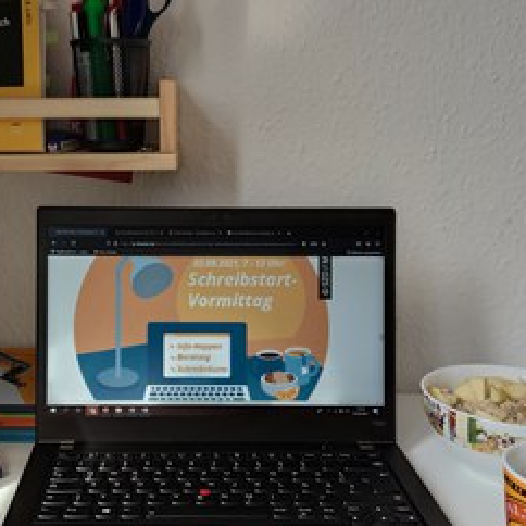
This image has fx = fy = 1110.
Measured along its longest side, the laptop keyboard at (224, 487) is about 281 mm.
At its longest, the pencil holder measures roughly 97 mm.
The distance between the lens and the bowl of food at (507, 407) is 923 mm.
The estimated distance from the laptop keyboard at (224, 487) to the bowl of food at (507, 407) is 250 mm.
